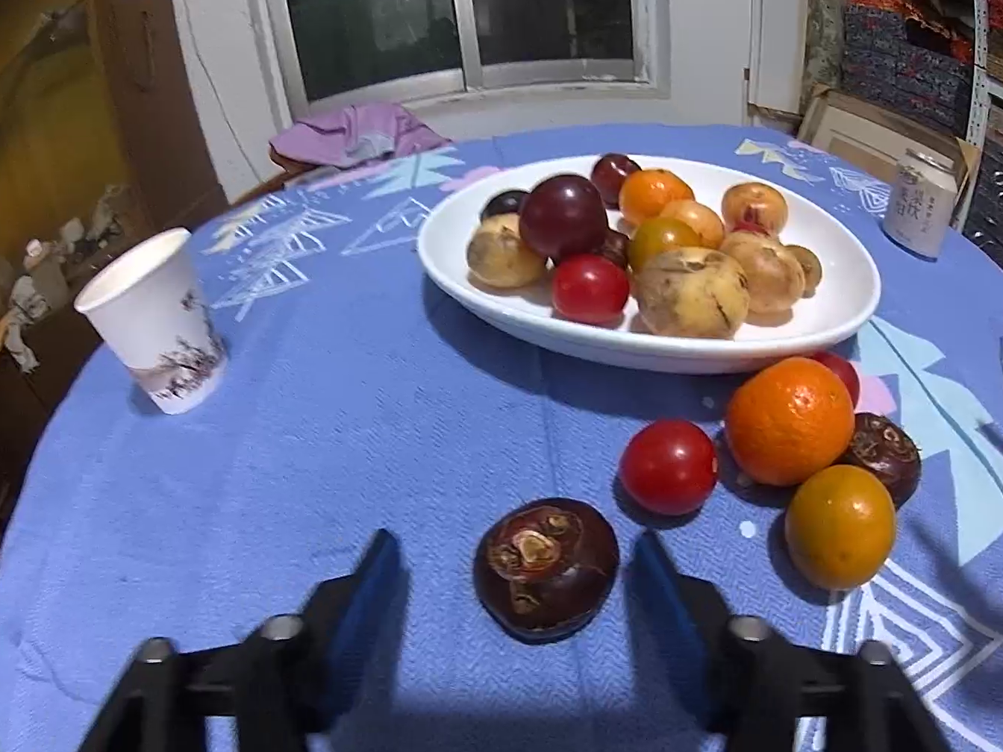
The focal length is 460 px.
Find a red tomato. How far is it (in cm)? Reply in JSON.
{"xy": [669, 466], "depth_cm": 12.7}
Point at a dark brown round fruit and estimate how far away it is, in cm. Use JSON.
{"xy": [545, 568], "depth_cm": 10.9}
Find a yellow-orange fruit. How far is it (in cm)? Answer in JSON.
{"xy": [842, 526], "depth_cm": 10.0}
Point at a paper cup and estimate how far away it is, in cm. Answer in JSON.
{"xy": [155, 321], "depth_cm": 16.8}
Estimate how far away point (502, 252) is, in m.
0.207
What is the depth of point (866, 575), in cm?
9.7
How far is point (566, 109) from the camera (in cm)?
111.3
